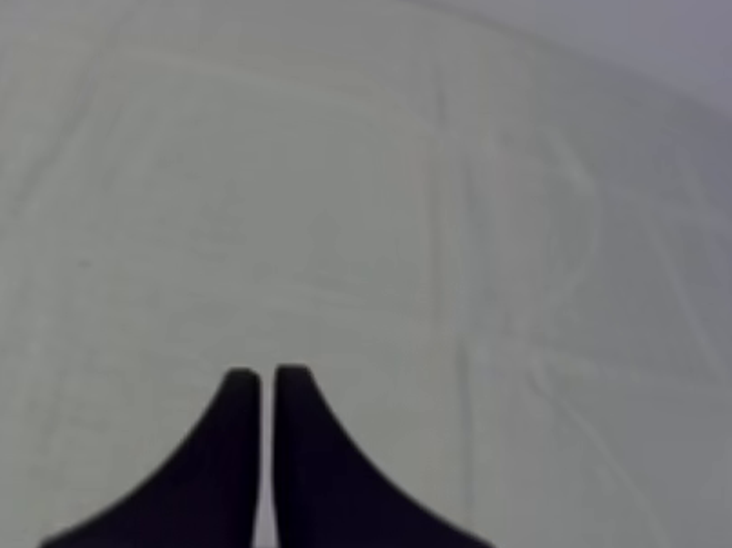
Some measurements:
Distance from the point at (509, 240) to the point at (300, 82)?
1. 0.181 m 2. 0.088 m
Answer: 1
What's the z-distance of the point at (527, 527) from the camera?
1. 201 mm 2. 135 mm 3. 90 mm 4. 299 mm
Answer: 4
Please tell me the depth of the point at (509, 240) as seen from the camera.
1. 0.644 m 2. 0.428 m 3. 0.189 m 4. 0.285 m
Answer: 2
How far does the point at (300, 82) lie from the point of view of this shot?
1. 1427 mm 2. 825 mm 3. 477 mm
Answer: 3
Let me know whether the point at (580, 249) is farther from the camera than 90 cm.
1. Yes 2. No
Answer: 2
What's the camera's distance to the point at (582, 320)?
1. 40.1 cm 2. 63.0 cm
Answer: 1
